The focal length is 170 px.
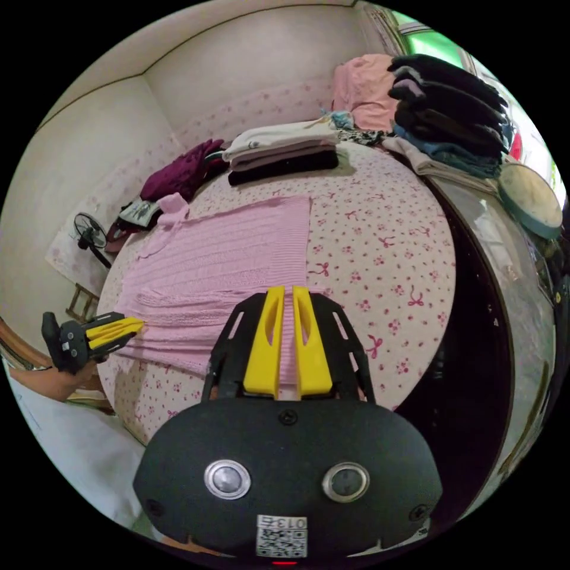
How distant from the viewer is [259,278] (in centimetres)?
28.7

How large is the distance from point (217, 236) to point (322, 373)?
1.349ft

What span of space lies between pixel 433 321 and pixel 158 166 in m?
3.377

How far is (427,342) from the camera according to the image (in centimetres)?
17.4

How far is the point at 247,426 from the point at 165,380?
32.0 centimetres

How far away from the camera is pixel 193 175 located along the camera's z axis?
0.569 m

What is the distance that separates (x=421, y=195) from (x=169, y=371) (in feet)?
2.336

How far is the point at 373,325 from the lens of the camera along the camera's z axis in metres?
0.209

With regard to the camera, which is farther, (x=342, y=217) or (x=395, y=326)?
(x=342, y=217)

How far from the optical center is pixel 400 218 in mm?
288

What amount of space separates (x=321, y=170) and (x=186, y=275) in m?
0.507

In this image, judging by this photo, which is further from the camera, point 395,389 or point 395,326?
point 395,326

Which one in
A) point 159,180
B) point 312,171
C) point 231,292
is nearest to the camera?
point 231,292

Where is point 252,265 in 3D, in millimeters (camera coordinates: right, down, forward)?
(-64, -45, 306)

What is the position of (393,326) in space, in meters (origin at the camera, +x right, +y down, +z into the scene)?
(0.150, 0.051, 0.200)

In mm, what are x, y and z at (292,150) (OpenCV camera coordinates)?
(19, -435, 414)

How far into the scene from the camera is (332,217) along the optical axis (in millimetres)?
330

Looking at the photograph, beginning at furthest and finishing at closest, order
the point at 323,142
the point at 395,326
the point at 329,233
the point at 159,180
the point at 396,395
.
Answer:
the point at 159,180 > the point at 323,142 > the point at 329,233 > the point at 395,326 > the point at 396,395

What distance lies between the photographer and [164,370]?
0.817 ft

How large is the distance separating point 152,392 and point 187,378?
0.111 meters

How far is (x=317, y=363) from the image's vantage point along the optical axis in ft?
0.224

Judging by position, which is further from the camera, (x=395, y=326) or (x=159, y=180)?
(x=159, y=180)

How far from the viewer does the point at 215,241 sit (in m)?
0.379
